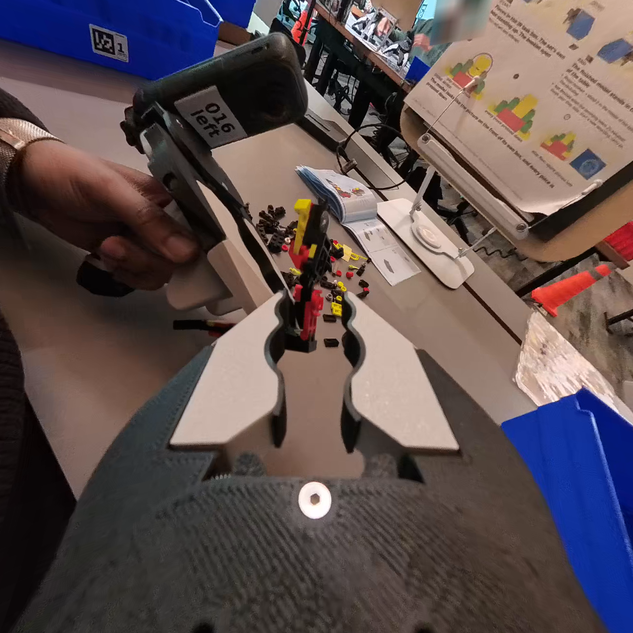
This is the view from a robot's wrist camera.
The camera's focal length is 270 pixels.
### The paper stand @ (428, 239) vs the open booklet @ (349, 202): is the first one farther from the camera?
yes

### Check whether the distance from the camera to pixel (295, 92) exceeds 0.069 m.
yes

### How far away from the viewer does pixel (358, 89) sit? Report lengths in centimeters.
202 cm

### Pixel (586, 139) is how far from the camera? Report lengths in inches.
13 in

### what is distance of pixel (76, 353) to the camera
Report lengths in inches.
7 in

